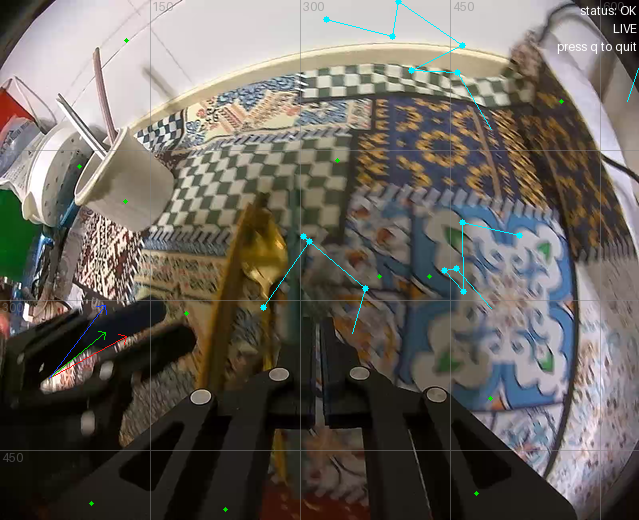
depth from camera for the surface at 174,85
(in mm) 235
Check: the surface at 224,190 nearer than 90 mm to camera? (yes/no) No
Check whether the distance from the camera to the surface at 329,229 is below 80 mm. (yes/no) No
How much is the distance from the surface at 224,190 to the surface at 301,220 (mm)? 87
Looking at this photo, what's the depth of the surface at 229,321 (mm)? 160
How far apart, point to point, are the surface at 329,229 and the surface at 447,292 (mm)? 85
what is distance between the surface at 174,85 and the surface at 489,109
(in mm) 391
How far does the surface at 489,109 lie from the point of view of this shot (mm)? 161
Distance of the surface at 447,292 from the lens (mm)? 127
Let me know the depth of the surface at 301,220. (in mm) 171
